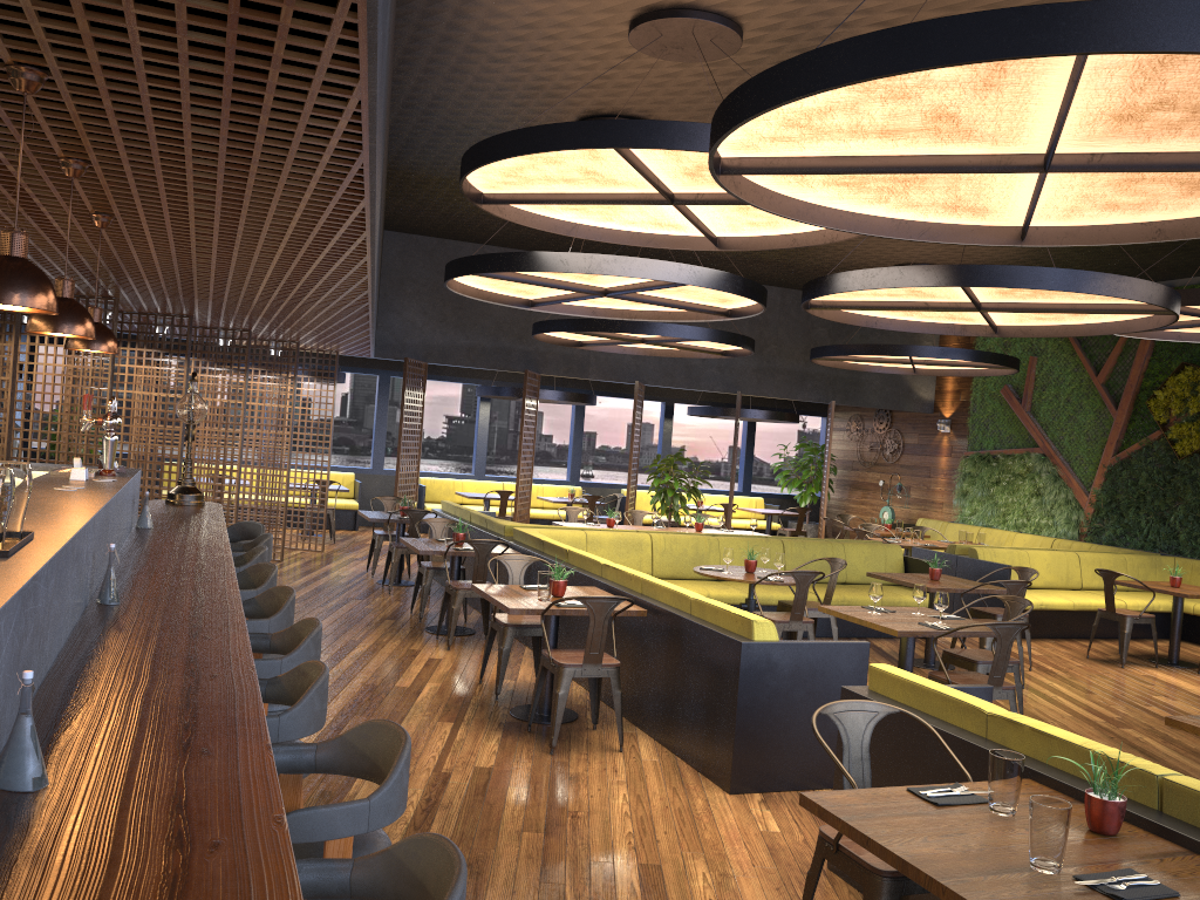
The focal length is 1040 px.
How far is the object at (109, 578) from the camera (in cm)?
357.2
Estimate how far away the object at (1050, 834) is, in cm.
270.9
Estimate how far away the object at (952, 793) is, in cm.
326.1
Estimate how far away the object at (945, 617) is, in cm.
709.9
